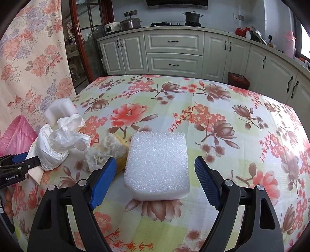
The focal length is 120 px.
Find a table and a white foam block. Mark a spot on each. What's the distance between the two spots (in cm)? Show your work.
Table: at (213, 116), depth ~ 21.4 cm
White foam block: at (157, 161), depth ~ 10.9 cm
Offset in the image plane ~ 12.4 cm
Depth offset = 21.4 - 10.9 = 10.5 cm
Total distance = sqrt(offset in the image plane**2 + depth offset**2) = sqrt(12.4**2 + 10.5**2) = 16.2 cm
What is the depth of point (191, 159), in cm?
16.0
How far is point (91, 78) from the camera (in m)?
1.633
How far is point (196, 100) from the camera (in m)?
0.250
